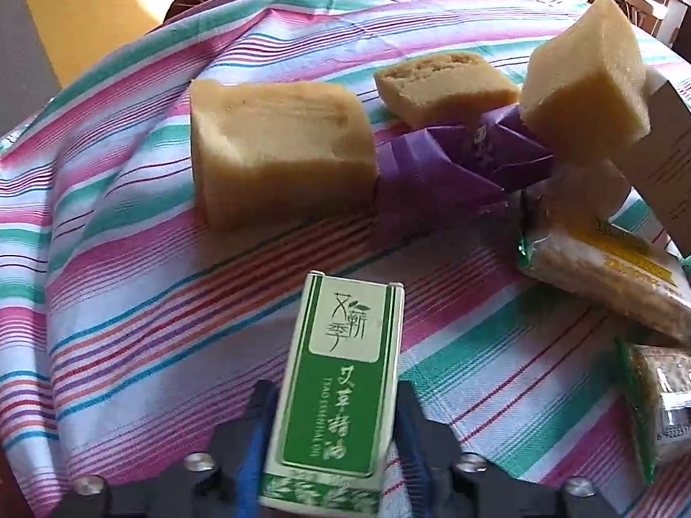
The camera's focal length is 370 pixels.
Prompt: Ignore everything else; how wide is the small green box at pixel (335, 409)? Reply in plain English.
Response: Probably around 3.0cm.

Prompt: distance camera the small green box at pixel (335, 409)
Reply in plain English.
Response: About 9.5cm from the camera.

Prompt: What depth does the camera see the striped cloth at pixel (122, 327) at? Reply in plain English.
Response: Depth: 14.0cm.

